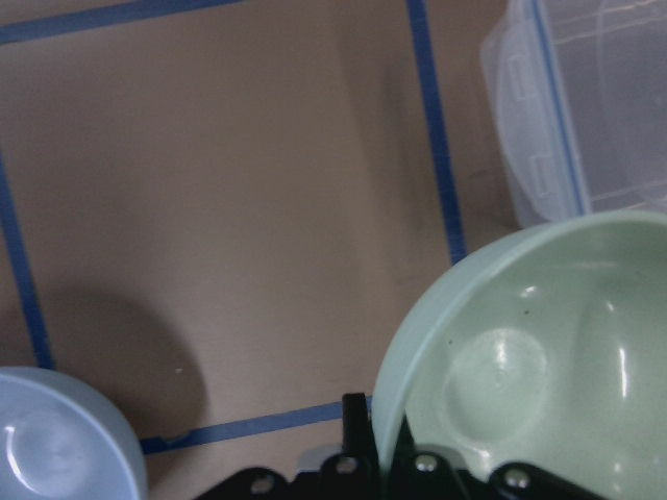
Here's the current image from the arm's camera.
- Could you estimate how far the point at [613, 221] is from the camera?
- Roughly 5.2 inches.
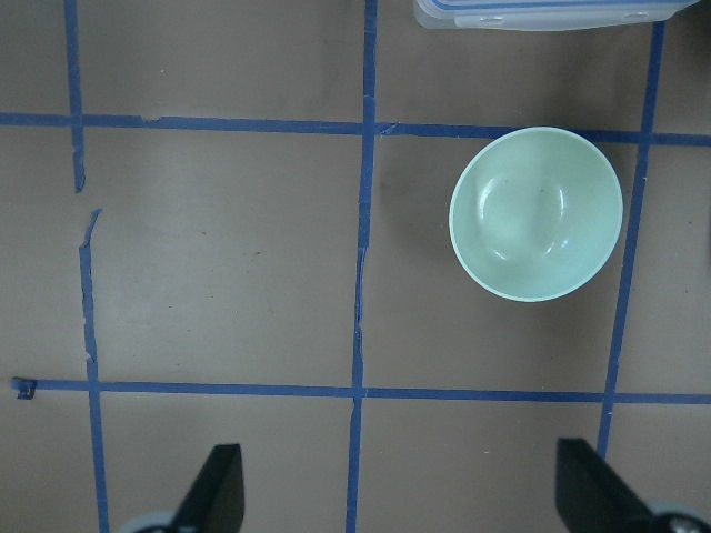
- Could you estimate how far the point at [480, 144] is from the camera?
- Roughly 17.5 inches.
